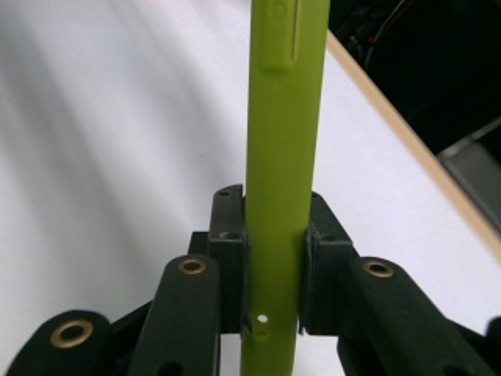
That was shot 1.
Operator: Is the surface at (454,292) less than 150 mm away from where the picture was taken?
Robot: no
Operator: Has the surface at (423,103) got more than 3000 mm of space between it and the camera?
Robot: no
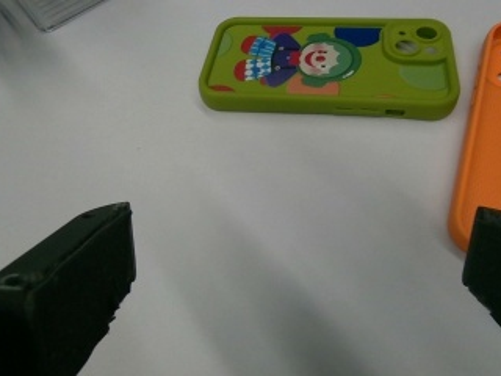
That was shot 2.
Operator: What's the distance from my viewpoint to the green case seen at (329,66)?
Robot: 204 mm
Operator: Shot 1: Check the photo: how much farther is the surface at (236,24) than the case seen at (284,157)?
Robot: 243 mm
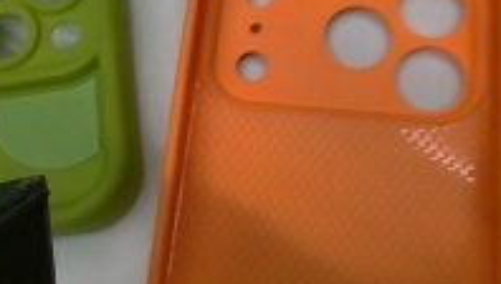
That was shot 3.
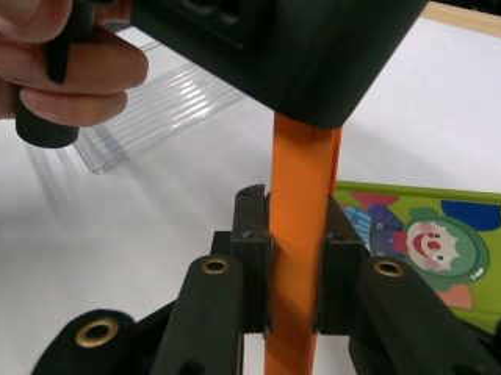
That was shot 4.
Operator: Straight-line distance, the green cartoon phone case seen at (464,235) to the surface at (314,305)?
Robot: 134 mm
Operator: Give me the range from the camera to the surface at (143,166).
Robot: 255 mm
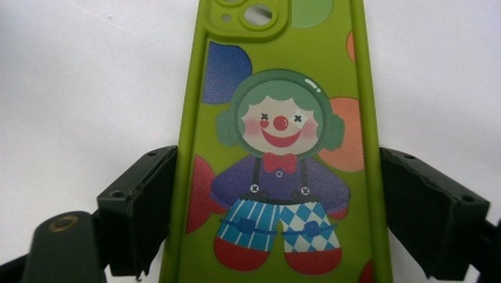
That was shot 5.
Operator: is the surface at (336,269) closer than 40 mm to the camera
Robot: no
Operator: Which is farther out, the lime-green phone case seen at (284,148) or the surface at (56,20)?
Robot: the surface at (56,20)
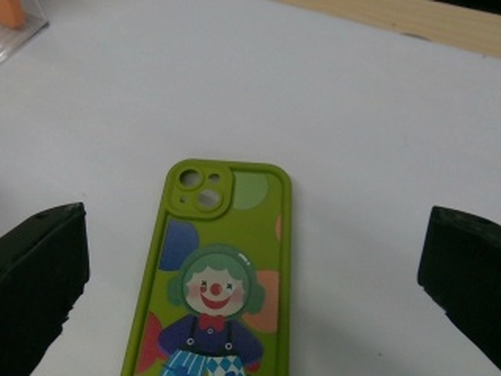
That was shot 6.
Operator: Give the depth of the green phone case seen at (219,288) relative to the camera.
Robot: 171 mm
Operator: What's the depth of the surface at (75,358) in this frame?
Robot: 162 mm
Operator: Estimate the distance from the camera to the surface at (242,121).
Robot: 241 mm
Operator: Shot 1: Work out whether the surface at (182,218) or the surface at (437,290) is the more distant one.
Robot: the surface at (437,290)
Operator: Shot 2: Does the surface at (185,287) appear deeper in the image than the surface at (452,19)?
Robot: no
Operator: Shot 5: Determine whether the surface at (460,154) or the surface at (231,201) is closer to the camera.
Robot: the surface at (231,201)
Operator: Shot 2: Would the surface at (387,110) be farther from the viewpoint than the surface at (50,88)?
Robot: no
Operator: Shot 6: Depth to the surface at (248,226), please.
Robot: 189 mm
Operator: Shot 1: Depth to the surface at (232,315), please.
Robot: 77 mm
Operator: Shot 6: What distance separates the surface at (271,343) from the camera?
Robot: 159 mm
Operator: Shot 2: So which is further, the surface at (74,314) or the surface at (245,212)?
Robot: the surface at (245,212)
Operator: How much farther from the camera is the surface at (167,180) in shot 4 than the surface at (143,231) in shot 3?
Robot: 114 mm
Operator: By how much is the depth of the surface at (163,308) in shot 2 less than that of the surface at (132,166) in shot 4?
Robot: 97 mm
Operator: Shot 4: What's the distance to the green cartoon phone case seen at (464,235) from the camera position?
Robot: 171 mm
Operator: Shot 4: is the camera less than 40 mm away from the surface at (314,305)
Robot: no
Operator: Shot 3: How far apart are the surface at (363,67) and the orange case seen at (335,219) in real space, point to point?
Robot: 38 mm
